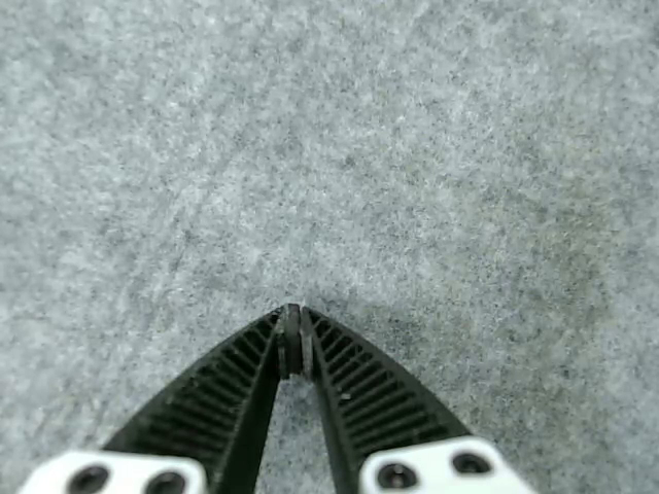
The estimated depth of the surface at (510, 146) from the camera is 144 mm.
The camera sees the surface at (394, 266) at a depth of 138 mm.
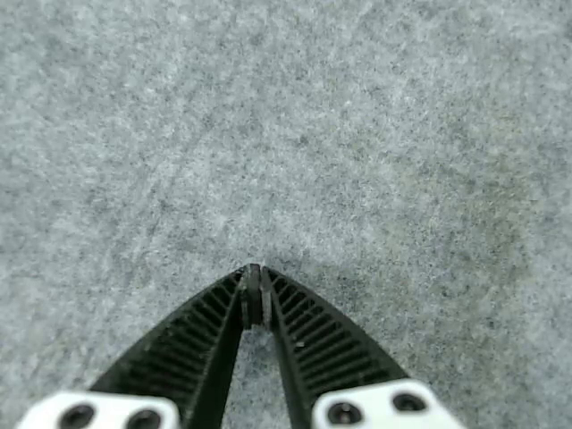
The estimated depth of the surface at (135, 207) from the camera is 138 mm.
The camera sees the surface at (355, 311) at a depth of 136 mm.
